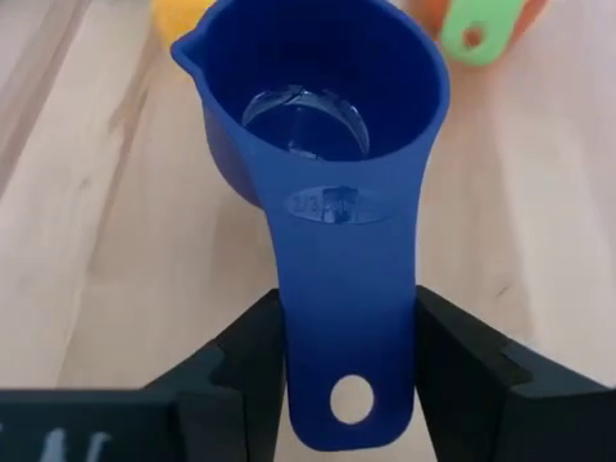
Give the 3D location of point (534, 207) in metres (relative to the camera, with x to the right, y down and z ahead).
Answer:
(0.108, -0.011, 0.200)

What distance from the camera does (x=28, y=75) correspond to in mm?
205

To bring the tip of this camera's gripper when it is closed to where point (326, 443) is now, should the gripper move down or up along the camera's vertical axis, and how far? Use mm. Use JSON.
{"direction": "down", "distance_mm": 29}

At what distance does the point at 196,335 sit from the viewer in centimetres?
15.7

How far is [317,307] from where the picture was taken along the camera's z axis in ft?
0.305

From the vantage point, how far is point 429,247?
18.5 cm

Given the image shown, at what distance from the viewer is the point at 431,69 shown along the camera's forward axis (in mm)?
119

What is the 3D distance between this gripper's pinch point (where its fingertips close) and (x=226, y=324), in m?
0.067

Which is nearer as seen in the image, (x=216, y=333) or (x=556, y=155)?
(x=216, y=333)

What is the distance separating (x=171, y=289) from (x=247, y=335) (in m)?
0.098

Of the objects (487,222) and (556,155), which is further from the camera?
(556,155)

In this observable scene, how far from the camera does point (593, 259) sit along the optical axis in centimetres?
19.1

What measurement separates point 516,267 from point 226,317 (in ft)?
0.416

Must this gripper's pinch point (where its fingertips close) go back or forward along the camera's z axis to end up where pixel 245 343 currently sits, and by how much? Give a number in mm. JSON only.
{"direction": "back", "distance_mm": 36}

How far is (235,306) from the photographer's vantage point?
6.45 inches

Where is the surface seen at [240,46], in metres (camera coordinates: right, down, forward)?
(-0.021, -0.056, 0.127)

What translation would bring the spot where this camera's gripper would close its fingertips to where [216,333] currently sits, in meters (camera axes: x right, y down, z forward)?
(-0.043, 0.020, 0.049)

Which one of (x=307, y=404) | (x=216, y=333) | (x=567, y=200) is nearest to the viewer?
(x=307, y=404)

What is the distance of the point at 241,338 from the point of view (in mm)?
75

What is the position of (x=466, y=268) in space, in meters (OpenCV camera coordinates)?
(0.068, 0.016, 0.182)

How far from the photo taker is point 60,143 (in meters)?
0.189

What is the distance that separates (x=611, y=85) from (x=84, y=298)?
300 millimetres

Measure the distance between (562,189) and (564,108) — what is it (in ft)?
0.187

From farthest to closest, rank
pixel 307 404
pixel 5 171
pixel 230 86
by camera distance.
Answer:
pixel 5 171 → pixel 230 86 → pixel 307 404

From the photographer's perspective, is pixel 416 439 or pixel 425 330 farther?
pixel 416 439

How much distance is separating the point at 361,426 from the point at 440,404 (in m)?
0.023

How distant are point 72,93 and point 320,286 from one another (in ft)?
0.594
